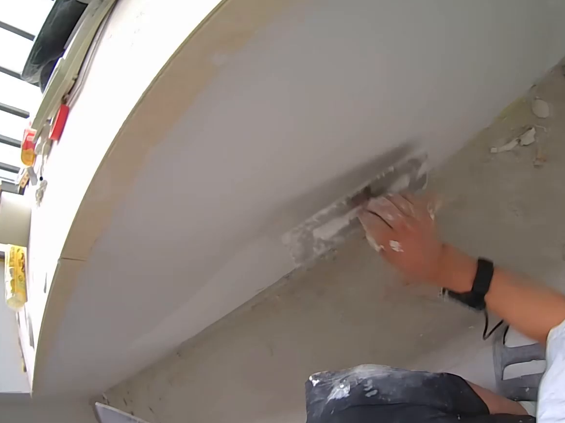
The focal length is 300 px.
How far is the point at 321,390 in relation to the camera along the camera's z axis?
277mm

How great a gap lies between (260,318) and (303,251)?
422 millimetres

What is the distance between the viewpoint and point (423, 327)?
0.524 meters

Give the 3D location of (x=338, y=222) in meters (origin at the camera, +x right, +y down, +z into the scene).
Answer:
(0.074, 0.015, 0.391)

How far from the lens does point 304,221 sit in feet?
1.217

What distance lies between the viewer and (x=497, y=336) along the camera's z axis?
41.1cm

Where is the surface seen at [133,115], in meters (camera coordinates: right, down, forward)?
(-0.099, -0.061, 0.171)

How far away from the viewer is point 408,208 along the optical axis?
1.099 feet

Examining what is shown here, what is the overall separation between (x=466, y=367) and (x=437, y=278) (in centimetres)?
31.0

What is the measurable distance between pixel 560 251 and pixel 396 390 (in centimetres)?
45.1

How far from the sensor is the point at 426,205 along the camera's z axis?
33.5 centimetres

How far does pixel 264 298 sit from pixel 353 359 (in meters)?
0.275

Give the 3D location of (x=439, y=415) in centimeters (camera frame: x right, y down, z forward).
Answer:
(14.0, 19.6, 20.3)

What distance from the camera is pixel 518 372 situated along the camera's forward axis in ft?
1.131

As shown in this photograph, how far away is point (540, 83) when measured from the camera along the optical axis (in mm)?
408

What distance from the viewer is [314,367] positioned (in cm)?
66.0
